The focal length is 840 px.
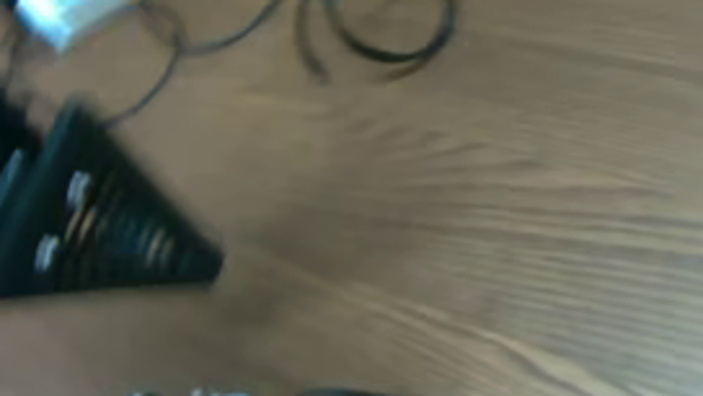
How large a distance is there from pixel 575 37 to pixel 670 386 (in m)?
0.260

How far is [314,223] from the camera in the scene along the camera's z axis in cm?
62.8

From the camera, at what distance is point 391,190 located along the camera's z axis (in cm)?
60.8

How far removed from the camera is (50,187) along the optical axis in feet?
0.905

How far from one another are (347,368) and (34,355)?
27.0cm

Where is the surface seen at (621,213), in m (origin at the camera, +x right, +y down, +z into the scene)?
(0.173, 0.010, 0.518)

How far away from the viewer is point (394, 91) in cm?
64.7

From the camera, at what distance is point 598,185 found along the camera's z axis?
53.3 cm

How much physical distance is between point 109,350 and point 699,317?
1.394ft

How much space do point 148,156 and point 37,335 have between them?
0.160m

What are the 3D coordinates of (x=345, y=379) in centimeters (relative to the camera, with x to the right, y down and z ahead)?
(-0.1, 11.6, 56.2)

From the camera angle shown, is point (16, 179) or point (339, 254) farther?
point (339, 254)

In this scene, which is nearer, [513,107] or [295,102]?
[513,107]

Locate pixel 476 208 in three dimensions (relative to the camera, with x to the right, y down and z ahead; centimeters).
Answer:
(8.7, 0.7, 56.9)

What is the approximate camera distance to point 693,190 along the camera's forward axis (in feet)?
1.642

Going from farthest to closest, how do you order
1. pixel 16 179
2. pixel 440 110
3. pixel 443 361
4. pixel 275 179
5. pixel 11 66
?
pixel 11 66 > pixel 275 179 > pixel 440 110 > pixel 443 361 > pixel 16 179

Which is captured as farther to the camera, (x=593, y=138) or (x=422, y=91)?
(x=422, y=91)

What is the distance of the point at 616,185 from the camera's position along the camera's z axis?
52.7cm

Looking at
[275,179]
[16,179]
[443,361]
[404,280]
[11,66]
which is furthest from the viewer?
[11,66]

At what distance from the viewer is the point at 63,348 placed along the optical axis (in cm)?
68.8

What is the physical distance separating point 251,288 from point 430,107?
0.183 meters

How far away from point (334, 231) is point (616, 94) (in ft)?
0.728

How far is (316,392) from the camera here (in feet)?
1.865
